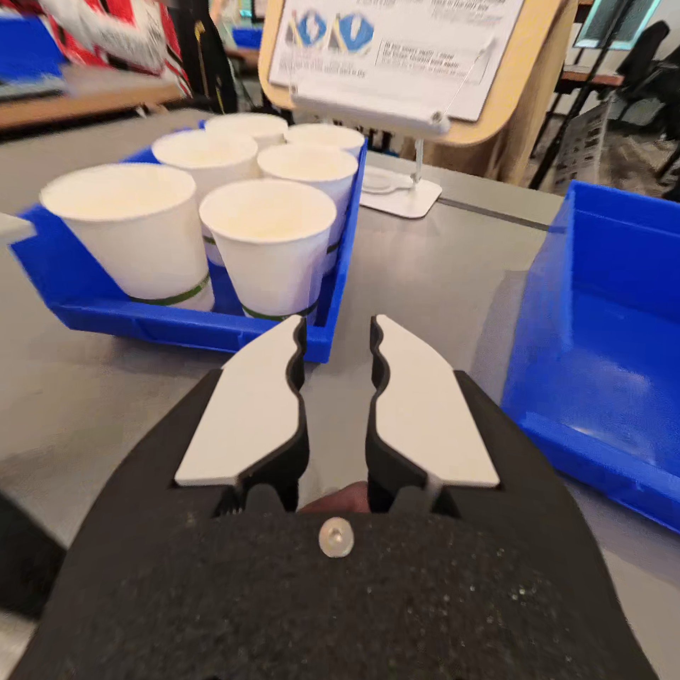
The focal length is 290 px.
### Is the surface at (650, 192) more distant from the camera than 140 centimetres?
yes

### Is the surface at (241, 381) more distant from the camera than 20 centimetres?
no

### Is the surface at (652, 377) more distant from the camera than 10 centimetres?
yes

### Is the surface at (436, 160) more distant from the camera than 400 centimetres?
no

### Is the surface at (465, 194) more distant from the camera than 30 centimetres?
yes

